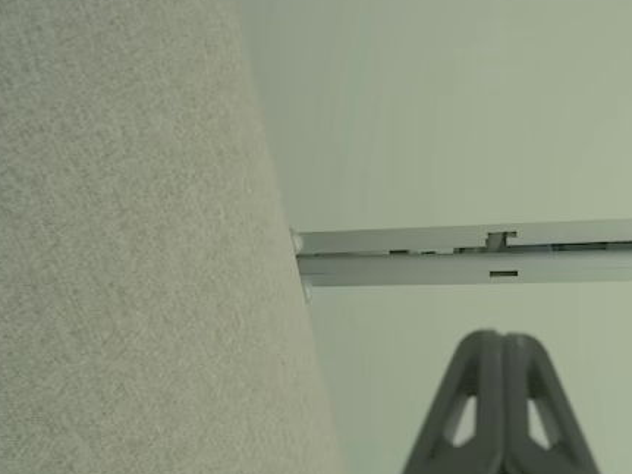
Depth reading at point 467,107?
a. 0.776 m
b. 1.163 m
a
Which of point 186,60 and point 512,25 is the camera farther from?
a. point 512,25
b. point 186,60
a
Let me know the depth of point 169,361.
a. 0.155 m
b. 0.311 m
b
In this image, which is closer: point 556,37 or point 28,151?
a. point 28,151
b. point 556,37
a
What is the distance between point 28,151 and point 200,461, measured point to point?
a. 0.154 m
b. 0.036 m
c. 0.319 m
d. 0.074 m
a
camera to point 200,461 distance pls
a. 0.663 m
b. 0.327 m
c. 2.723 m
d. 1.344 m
b
